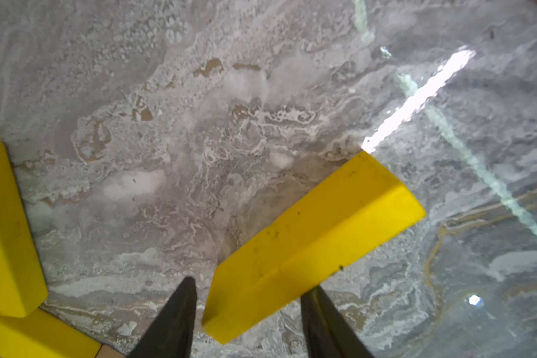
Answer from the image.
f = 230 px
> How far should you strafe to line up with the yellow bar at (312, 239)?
0.021 m right
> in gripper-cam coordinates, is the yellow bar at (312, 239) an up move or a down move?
up
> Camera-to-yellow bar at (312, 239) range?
around 0.076 m
